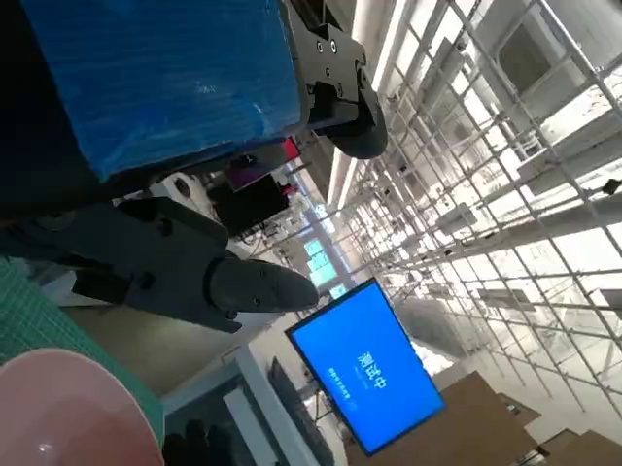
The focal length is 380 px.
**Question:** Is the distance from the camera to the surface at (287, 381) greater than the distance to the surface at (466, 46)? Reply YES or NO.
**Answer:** NO

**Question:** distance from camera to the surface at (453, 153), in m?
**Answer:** 4.17

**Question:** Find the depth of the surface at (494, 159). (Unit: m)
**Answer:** 3.64

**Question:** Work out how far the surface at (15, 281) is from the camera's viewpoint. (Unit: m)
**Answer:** 0.42

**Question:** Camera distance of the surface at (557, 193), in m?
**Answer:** 3.23

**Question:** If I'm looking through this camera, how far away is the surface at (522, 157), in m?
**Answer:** 3.27

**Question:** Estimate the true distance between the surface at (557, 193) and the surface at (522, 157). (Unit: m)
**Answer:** 0.42

